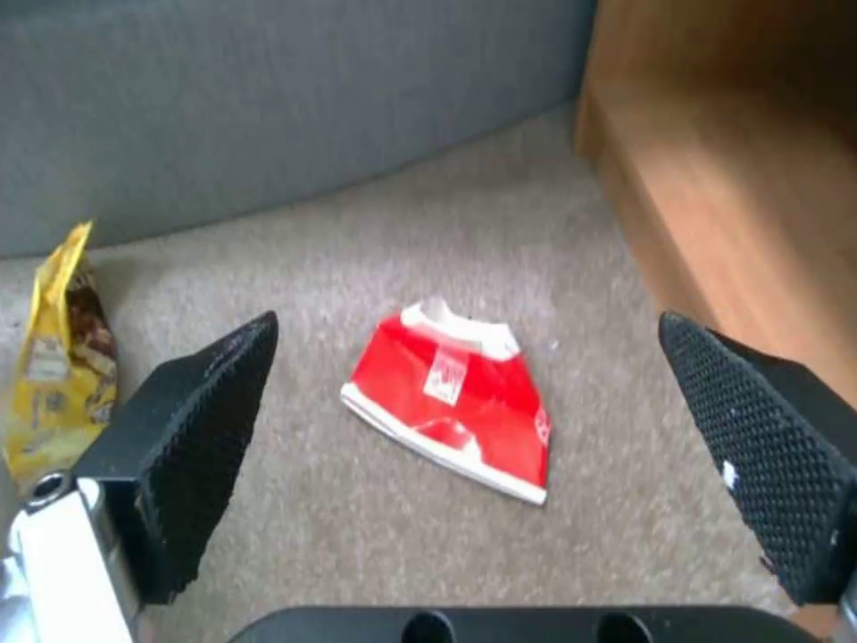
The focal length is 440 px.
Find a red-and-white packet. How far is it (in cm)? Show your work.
Pixel: (442, 382)
Opposite edges: (371, 339), (549, 434)
Size in the image = sqrt((549 - 371)^2 + (434 - 339)^2) = 202 px
Real size: about 15.2 cm
Depth = focal length * real size / size in the image = 440 * 15.2 / 202 = 33.1 cm
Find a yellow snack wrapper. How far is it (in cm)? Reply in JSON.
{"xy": [63, 387], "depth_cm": 36.1}
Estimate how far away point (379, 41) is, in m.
0.409
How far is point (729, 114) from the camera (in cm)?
42.2
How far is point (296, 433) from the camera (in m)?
0.356
